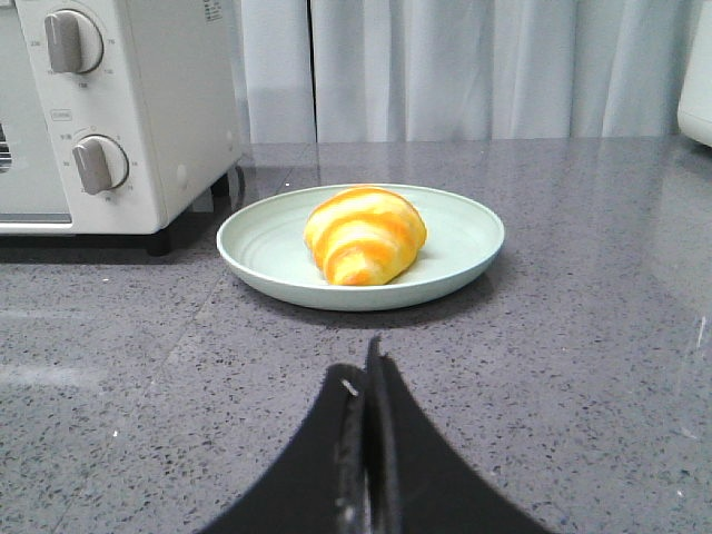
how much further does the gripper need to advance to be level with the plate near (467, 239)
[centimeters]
28.4
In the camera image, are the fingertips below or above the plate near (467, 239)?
Below
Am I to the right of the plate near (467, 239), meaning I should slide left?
No
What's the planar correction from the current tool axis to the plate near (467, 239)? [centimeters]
right: 8.0 and down: 6.1
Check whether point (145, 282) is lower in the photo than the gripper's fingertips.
No
